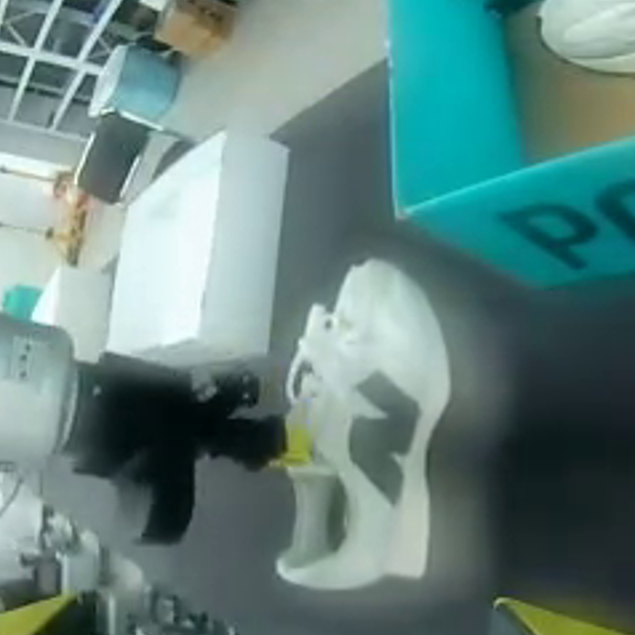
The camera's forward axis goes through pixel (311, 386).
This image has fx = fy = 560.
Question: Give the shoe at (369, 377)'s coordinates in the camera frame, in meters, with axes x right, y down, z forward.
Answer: (0.061, -0.019, 0.458)

